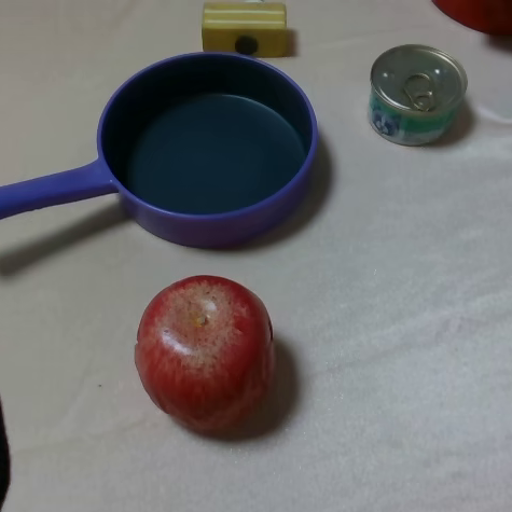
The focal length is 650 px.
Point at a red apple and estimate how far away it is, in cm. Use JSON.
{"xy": [206, 350], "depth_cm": 31.8}
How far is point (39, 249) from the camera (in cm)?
43.2
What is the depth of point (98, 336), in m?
0.398
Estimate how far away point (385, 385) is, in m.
0.378
